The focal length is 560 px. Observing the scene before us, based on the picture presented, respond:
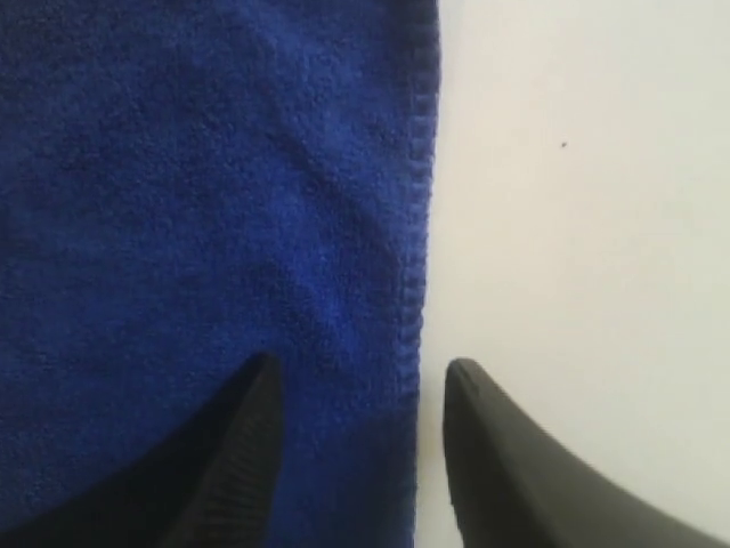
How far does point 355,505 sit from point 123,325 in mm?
63

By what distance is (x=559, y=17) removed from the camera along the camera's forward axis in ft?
0.405

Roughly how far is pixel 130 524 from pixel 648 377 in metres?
0.118

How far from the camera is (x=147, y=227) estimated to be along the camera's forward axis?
0.381ft

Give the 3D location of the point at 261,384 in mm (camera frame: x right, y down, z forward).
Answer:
(-18, 24, 100)

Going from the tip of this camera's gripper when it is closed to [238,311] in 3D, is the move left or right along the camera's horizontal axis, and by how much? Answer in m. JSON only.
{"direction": "left", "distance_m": 0.025}

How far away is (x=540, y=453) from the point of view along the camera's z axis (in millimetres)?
81

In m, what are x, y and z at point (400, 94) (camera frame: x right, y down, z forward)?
(0.008, -0.032, 0.116)

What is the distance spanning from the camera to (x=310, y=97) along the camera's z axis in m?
0.114

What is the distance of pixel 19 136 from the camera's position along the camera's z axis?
112 millimetres

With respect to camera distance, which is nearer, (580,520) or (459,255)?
(580,520)

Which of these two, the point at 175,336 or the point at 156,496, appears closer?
the point at 156,496

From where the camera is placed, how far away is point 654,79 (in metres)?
0.126

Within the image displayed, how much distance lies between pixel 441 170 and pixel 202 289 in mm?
58

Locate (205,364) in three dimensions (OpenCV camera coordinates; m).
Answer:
(-0.033, 0.024, 0.118)

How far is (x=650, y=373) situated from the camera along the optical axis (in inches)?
5.27

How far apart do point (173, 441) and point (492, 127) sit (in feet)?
0.294

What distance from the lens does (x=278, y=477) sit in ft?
0.397

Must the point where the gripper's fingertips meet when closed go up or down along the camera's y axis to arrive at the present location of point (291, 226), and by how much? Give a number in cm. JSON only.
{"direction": "up", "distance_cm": 3.7}

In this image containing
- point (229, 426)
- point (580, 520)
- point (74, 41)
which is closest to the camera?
point (580, 520)

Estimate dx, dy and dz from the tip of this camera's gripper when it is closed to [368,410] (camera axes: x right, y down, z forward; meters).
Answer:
(0.002, 0.002, 0.000)

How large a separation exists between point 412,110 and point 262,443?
0.233ft

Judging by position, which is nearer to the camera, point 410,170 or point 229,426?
point 229,426

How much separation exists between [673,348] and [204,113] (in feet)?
0.388

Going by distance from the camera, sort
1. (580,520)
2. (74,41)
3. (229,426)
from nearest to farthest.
1. (580,520)
2. (229,426)
3. (74,41)

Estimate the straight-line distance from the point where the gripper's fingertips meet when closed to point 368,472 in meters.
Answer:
0.017

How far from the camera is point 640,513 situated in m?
0.067
